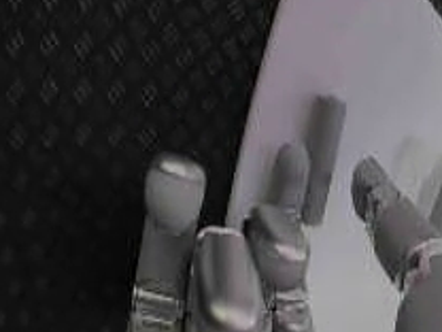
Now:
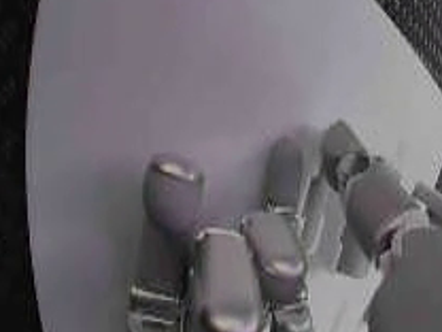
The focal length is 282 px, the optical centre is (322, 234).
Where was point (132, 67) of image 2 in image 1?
[313, 71]
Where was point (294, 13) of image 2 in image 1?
[406, 50]
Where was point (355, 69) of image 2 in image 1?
[441, 94]
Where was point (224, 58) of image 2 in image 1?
[364, 76]
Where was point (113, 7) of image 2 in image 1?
[306, 29]
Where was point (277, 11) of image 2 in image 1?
[396, 48]
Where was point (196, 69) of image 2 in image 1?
[348, 80]
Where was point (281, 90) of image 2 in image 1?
[395, 104]
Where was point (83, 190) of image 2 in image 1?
[270, 147]
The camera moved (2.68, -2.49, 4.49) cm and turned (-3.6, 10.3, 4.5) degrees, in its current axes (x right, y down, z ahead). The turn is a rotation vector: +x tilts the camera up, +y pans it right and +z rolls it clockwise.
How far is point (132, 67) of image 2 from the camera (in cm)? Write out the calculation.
Same point in image 1: (313, 71)
Lens distortion: too large to triangulate
Depth by eye ~ 6.8 cm
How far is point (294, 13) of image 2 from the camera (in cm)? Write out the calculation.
Same point in image 1: (406, 50)
Lens distortion: too large to triangulate
Depth by eye ~ 10.4 cm
